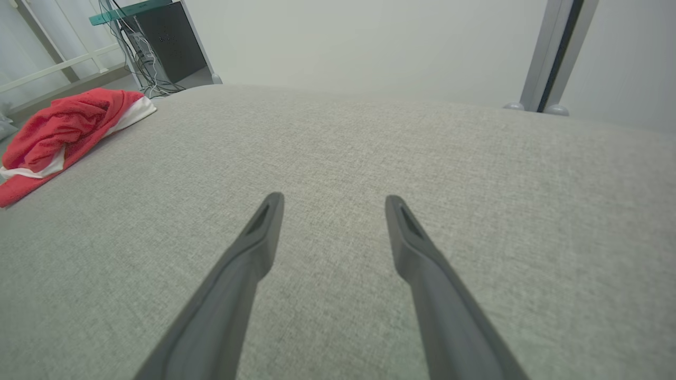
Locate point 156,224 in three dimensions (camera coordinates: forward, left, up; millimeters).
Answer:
(179, 126, -27)

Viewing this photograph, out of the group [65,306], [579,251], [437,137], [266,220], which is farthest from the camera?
[437,137]

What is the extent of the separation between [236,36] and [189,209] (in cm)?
77.5

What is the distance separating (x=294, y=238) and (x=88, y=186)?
0.23 m

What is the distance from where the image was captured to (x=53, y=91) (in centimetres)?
198.3

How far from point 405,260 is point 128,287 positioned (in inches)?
6.25

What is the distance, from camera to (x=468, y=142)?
7.91 inches

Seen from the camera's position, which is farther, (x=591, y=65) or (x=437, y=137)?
(x=591, y=65)

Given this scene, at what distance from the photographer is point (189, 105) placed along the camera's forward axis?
379 millimetres

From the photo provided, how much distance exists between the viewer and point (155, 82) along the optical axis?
1711mm

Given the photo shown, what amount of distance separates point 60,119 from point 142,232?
0.22 meters

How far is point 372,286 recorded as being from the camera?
0.394ft

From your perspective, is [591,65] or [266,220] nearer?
[266,220]

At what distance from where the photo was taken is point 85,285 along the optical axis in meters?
0.15

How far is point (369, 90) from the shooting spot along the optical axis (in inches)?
24.57

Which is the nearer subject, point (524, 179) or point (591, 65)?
point (524, 179)

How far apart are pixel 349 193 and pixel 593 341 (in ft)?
0.43

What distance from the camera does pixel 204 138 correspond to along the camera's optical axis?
272 millimetres

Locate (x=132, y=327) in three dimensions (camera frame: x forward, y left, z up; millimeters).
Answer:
(126, 103, -72)

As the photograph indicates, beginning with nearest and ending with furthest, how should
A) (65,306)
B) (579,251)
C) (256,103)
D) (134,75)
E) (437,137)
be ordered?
(579,251)
(65,306)
(437,137)
(256,103)
(134,75)

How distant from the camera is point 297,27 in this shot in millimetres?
633

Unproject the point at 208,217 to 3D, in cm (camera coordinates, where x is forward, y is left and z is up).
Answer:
(17.5, 8.6, -2.1)

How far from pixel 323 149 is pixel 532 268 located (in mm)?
161
